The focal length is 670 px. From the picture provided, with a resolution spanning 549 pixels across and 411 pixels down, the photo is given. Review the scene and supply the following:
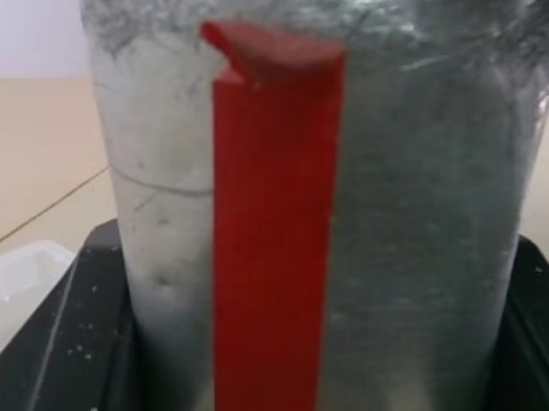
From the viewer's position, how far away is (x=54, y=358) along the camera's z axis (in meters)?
0.062

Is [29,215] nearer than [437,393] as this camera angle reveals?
No

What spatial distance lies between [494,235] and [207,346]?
0.093ft

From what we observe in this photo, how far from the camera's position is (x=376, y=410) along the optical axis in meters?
0.064

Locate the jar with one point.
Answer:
(318, 190)

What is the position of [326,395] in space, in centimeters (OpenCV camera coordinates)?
(0.5, 1.8, 6.3)

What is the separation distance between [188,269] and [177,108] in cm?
1.5

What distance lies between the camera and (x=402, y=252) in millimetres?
57

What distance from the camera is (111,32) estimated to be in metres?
0.059

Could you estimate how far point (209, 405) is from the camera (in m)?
0.068

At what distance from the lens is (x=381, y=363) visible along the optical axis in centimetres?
6.2

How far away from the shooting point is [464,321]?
63 mm

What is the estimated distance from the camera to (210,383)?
0.066 meters

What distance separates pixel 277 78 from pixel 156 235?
0.018 metres

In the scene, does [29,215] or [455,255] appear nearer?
[455,255]

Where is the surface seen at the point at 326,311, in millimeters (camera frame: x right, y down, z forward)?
(4, 9, 58)

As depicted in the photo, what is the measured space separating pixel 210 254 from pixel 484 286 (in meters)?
0.025
